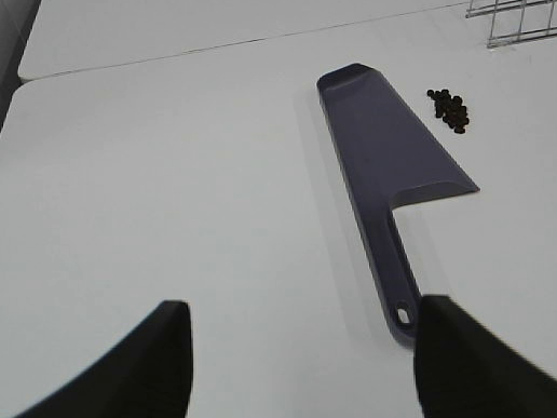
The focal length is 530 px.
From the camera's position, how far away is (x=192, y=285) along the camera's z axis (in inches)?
17.59

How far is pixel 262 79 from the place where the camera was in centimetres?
62.4

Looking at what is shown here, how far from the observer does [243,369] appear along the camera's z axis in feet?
1.290

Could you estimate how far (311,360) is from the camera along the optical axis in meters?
0.391

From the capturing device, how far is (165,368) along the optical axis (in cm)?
10.1

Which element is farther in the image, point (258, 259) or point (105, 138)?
point (105, 138)

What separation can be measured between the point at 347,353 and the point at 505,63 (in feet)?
1.301

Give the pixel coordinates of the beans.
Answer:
(450, 108)

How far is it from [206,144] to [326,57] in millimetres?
192

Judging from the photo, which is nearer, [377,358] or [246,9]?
[377,358]

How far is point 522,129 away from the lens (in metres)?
0.523

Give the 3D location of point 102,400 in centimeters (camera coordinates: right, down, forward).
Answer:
(-2.6, 2.8, 8.0)

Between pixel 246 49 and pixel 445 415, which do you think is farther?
pixel 246 49

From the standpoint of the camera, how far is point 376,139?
532 mm

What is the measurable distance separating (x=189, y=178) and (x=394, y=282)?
0.751 ft

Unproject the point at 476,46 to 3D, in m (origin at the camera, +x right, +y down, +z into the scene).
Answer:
(0.234, -0.191, 0.619)

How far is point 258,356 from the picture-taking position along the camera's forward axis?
399 millimetres

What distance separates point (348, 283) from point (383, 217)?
0.240 ft
